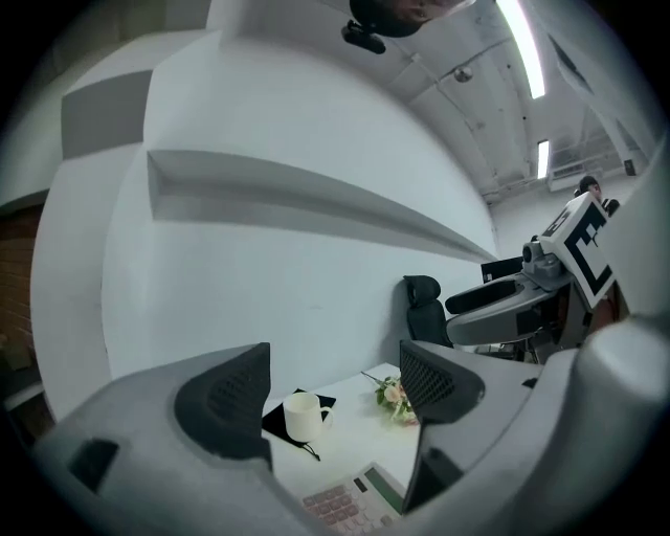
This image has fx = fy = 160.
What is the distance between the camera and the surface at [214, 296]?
41.0 centimeters

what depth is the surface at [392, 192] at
66.7 centimeters

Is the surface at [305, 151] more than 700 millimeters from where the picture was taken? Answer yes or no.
no

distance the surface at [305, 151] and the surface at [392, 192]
42.0 centimeters

